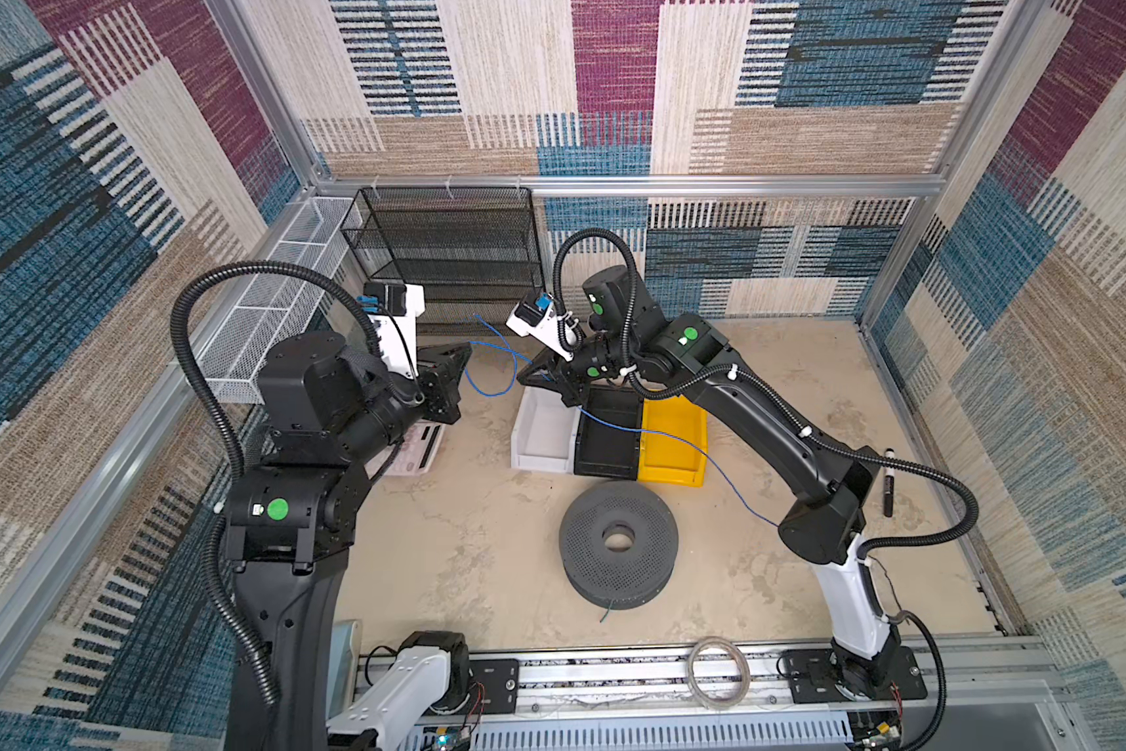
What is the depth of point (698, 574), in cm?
85.0
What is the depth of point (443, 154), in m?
0.931
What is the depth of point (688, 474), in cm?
93.2
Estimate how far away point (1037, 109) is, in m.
0.775
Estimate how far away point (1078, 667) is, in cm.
72.6
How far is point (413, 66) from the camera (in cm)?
81.4
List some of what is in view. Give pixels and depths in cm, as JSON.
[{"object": "grey filament spool", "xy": [602, 576], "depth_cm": 78.4}, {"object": "clear tubing coil", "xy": [708, 703], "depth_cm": 70.8}, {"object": "aluminium base rail", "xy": [706, 700], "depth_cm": 71.2}]
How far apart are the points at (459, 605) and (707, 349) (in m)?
0.607
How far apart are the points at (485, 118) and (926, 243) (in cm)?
92.5
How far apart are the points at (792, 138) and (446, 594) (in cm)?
102.4
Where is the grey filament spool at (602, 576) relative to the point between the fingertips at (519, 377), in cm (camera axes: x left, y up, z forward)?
-11.5, -31.4, 8.6
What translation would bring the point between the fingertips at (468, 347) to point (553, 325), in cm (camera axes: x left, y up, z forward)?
-9.8, 2.8, 2.3
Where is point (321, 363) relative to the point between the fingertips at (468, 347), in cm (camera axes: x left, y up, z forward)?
5.4, -2.2, -20.4
